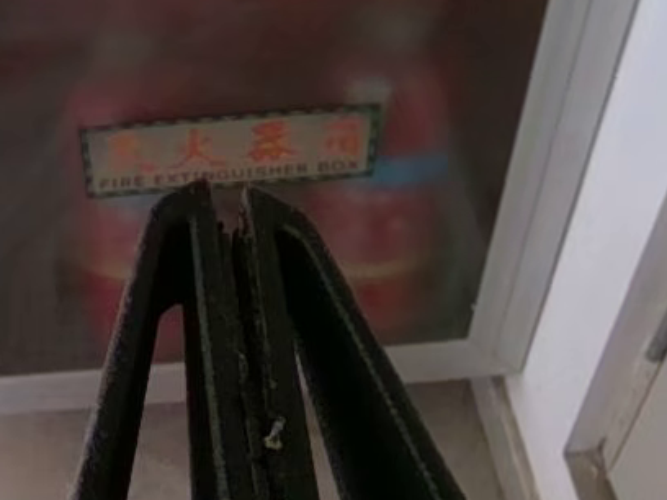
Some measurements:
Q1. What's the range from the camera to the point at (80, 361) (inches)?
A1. 47.6 in.

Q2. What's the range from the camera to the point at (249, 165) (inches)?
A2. 40.7 in.

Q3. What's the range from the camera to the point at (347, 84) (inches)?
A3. 38.6 in.

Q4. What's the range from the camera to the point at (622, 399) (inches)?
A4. 44.2 in.

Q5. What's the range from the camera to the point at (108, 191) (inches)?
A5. 40.3 in.

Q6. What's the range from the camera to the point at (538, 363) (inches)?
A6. 51.0 in.

